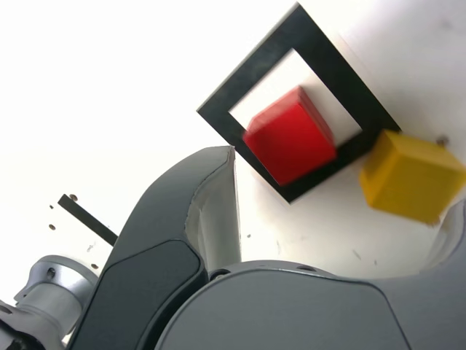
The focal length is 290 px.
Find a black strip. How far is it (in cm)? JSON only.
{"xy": [298, 33], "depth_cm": 17.4}
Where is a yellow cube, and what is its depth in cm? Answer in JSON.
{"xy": [411, 178], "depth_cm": 16.2}
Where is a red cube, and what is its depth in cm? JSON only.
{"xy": [288, 136], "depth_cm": 16.6}
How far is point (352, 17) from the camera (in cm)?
16.4
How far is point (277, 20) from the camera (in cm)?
17.3
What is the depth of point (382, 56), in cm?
17.0
